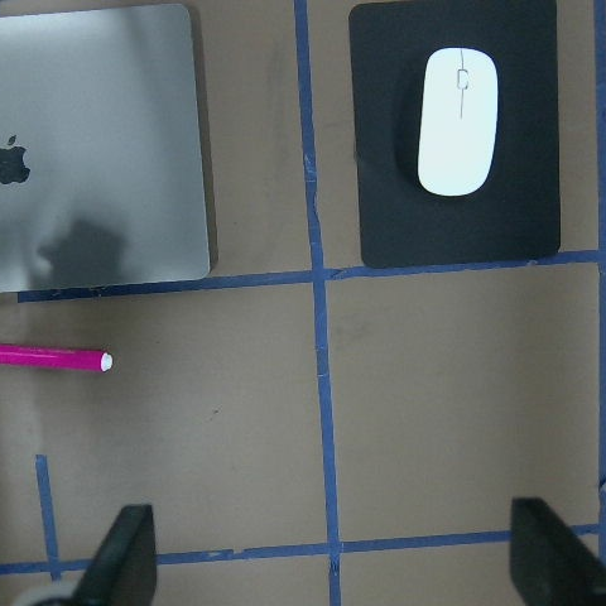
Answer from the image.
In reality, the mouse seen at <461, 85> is 2.3 in wide.
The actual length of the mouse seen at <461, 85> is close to 4.4 in.
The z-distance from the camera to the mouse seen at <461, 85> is 17.4 in.
